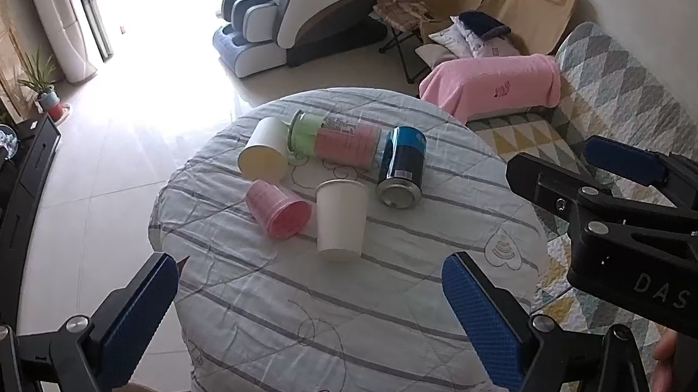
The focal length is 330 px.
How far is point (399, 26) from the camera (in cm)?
161.9
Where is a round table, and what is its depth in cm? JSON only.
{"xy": [367, 332], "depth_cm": 32.9}
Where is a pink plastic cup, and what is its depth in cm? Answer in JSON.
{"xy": [277, 211], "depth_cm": 37.5}
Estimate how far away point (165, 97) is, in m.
1.83
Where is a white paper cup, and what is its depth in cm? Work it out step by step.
Pixel: (342, 218)
Endpoints: (315, 218), (365, 222)
Size in pixels = sqrt((365 - 315)^2 + (222 - 218)^2) = 50 px
Real size ≈ 6.0 cm
Depth = focal length * real size / size in pixels = 330 * 6.0 / 50 = 39.6 cm
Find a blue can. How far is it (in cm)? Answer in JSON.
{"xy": [402, 165], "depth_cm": 42.1}
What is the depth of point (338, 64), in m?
2.00
